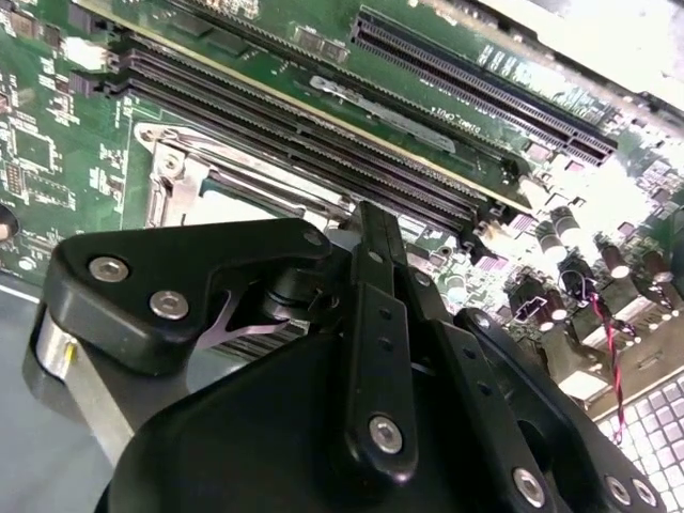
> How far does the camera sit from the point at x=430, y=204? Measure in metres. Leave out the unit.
0.164
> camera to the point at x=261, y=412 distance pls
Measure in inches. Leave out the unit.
2.6
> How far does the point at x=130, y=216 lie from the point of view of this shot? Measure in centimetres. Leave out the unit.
18.9
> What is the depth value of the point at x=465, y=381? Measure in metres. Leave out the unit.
0.083
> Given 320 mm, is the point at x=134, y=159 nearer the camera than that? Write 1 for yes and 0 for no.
1
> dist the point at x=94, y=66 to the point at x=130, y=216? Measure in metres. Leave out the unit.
0.074
